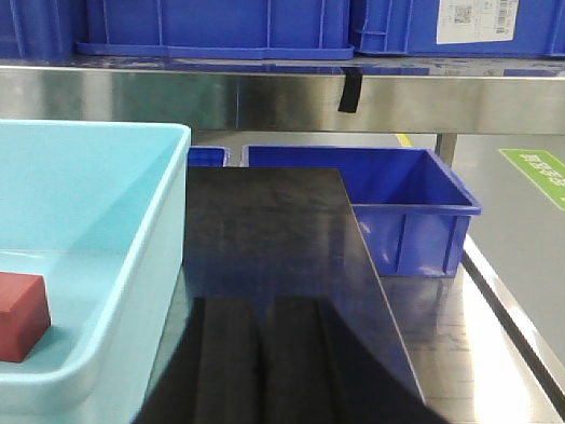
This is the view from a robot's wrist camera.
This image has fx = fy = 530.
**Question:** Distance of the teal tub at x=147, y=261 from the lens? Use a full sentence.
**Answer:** The depth of the teal tub at x=147, y=261 is 23.0 cm.

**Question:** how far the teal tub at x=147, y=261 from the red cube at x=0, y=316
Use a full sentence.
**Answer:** The actual distance between the teal tub at x=147, y=261 and the red cube at x=0, y=316 is close to 10.3 cm.

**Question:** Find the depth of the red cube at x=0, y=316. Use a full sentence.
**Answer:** In camera coordinates, the red cube at x=0, y=316 has a depth of 27.4 cm.

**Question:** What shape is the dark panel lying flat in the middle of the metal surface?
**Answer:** Roughly rectangular

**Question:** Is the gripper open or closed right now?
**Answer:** It looks closed, or nearly so

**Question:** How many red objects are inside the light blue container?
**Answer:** There is one red object in it.

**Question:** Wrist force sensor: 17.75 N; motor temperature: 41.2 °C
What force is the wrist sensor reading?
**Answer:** The wrist force sensor reads 17.75 N.

